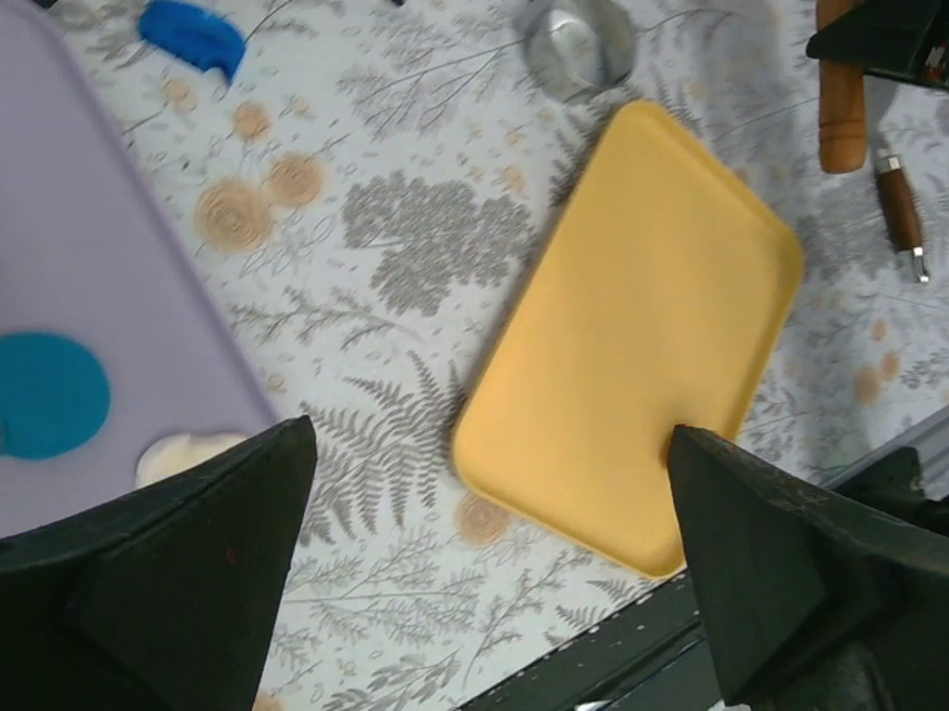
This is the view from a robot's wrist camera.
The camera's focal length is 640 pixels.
Based on the photo, the length of the yellow tray at pixel <638, 341> is estimated at 30.8 cm.
Between the wooden rolling pin at pixel <844, 134> and the purple tray at pixel <22, 243>, the nearer to the camera turns out to be the purple tray.
